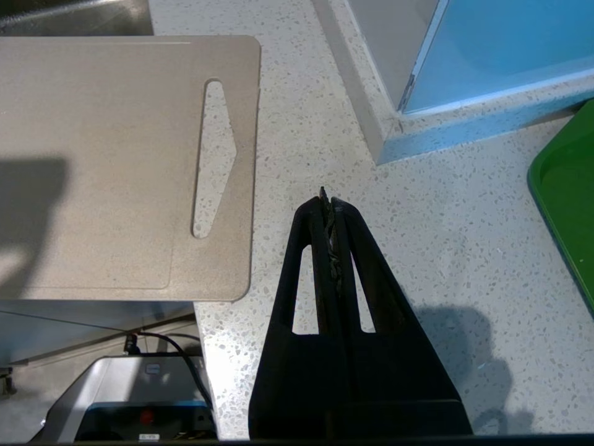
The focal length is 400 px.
foreground pick, the spot at (432,298) vs the spot at (354,132): spot at (432,298)
the board @ (72,161) distance from viewpoint (cm): 34.3
the spot at (103,109) depth from viewpoint (cm): 36.2
measured depth of the spot at (555,126) (cm): 35.7
the spot at (273,27) vs the spot at (470,248) closest: spot at (470,248)
